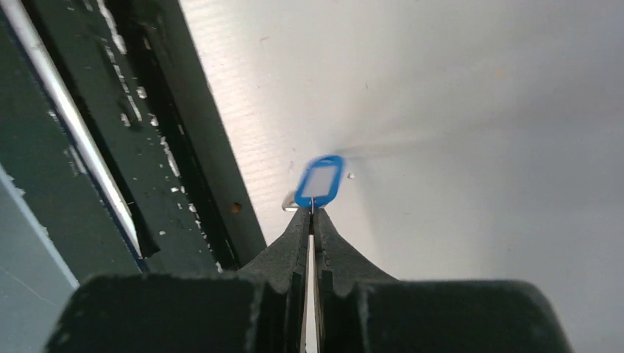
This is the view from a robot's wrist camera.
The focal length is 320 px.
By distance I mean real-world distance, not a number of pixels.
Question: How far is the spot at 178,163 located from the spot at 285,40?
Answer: 0.106 m

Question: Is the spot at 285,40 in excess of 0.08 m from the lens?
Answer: yes

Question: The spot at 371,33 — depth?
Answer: 0.170 m

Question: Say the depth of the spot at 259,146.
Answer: 0.199 m

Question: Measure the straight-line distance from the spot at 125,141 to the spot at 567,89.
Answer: 0.265 m

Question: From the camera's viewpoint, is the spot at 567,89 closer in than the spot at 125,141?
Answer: yes

